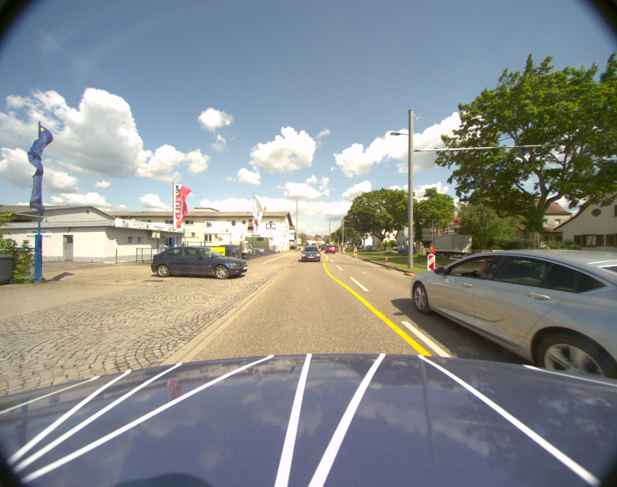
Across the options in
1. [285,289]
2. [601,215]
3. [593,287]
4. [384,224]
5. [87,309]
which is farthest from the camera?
[384,224]

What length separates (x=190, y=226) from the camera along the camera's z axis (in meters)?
44.4

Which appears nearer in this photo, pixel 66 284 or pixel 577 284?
pixel 577 284

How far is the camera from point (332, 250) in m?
35.7

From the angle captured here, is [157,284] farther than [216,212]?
No

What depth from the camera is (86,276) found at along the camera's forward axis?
11254 millimetres

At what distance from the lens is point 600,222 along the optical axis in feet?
71.8

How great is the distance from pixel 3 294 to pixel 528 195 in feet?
91.9

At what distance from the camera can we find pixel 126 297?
258 inches

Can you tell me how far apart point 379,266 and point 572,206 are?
1672 cm

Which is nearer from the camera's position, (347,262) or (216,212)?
(347,262)

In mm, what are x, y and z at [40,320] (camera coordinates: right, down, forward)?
(-5744, 1590, 4622)

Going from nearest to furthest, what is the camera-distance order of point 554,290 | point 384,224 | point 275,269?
point 554,290 < point 275,269 < point 384,224

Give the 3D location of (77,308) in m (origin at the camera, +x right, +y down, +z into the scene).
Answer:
(-5.91, 1.59, 5.50)

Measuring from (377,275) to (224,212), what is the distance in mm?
42656

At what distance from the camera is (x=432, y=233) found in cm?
5130

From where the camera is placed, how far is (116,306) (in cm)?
560

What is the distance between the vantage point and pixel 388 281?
32.9ft

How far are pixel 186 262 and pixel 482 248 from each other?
1567 inches

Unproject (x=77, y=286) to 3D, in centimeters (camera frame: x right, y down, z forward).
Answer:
(-872, 154, 814)

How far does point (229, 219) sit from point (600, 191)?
154 feet

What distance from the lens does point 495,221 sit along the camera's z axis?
91.8 feet

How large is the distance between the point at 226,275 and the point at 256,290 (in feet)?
6.69
